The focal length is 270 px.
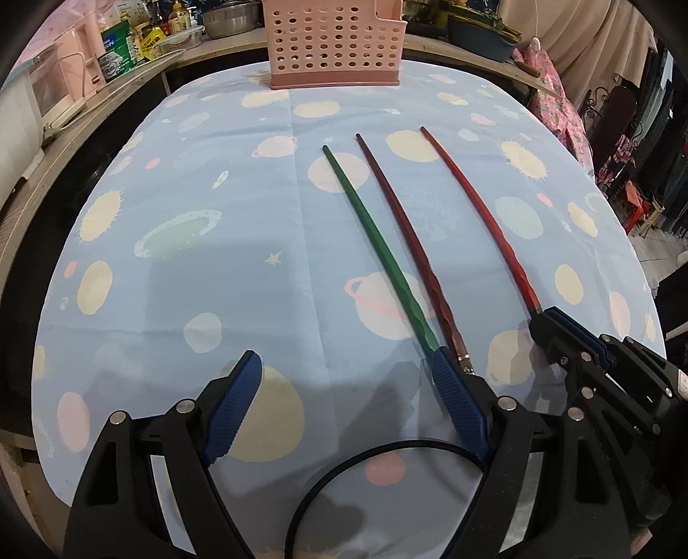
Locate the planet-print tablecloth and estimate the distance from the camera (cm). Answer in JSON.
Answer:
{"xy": [193, 301], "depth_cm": 13.9}

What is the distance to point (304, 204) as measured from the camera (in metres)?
0.18

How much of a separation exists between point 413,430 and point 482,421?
57mm

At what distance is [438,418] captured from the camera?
4.49 inches

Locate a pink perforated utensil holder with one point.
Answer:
(333, 43)

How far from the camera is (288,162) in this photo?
19.9cm

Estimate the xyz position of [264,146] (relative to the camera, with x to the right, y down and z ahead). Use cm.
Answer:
(-7.3, -12.0, 21.0)

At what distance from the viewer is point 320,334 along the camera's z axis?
0.13 metres

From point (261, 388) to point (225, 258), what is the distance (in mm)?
82

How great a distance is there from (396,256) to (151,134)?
1.145 ft

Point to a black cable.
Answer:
(354,459)

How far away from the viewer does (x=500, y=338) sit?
5.30 inches

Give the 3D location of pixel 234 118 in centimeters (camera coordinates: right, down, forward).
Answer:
(-12.5, -18.1, 24.1)

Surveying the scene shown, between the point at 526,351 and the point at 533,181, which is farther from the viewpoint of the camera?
the point at 533,181

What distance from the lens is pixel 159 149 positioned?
22.0 cm

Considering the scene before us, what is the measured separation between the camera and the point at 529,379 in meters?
0.12

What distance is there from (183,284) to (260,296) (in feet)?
0.18

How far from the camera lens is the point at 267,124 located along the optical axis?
23.1 centimetres

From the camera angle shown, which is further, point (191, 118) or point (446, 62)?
point (446, 62)

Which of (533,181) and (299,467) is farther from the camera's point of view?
(533,181)
